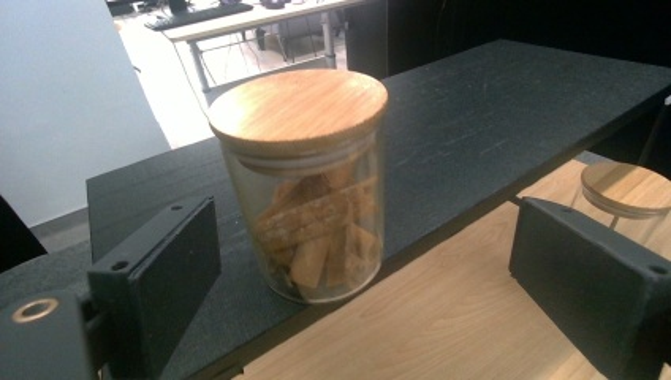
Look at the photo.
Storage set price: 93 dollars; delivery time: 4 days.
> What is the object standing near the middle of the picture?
A clear jar with a lid
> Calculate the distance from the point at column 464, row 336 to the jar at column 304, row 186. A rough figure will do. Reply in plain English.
It comes to 0.32 m.
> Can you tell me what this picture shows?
Between the dark jaws of a gripper, a clear lidded jar holding brown pieces stands on a black surface, with another lidded container at the right and a desk in the background.
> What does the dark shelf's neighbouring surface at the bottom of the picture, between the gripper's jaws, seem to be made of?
Light-coloured wood
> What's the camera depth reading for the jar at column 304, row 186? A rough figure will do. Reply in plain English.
Estimated at 0.12 m.
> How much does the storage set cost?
93 dollars
